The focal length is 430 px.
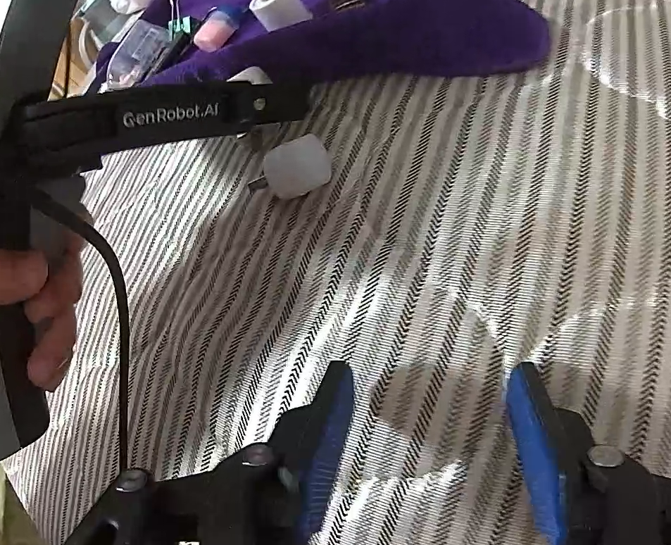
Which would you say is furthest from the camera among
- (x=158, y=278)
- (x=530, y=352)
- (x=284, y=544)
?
(x=158, y=278)

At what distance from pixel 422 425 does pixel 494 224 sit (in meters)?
0.071

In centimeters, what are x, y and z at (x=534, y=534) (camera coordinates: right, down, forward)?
(5.1, 7.5, 9.6)

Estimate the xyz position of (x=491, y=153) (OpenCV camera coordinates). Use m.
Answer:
(0.057, -0.045, 0.150)

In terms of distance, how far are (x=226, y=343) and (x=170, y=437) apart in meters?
0.052

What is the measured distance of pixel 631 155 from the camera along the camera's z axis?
0.121 m

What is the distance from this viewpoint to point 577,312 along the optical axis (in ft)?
0.375

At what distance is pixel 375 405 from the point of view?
0.134 m

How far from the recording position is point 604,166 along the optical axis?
0.412 ft

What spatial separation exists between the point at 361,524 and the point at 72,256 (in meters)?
0.144

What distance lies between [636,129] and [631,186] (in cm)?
2.7

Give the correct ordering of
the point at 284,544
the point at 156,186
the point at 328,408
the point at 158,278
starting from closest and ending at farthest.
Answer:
the point at 284,544, the point at 328,408, the point at 158,278, the point at 156,186

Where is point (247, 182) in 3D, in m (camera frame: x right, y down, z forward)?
(-0.045, -0.044, 0.210)

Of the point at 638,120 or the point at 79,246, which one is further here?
the point at 79,246

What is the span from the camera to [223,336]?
0.177 meters

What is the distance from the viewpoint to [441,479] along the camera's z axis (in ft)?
0.380

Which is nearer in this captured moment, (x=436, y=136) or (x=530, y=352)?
(x=530, y=352)

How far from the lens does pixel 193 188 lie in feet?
0.760

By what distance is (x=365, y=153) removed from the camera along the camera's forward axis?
17.9 centimetres

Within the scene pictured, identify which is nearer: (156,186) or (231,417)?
(231,417)

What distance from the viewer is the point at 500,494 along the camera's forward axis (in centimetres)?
10.6

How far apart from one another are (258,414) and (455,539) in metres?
0.082

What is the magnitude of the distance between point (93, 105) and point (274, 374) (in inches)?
4.32
